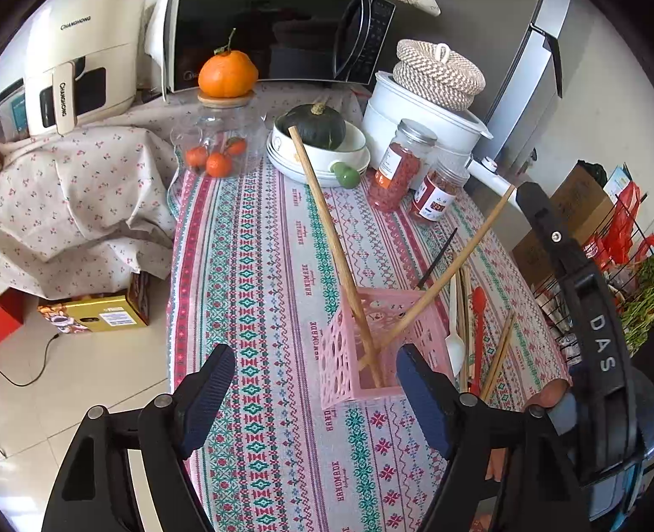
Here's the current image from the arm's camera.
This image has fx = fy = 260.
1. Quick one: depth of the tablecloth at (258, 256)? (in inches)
11.6 in
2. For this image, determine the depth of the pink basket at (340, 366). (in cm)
16.4 cm
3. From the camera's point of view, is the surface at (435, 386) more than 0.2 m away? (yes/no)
no
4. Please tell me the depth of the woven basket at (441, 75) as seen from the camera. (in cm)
27.6 cm
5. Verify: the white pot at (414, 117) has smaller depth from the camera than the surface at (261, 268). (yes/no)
no
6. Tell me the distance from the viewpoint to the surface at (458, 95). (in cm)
29.9 cm
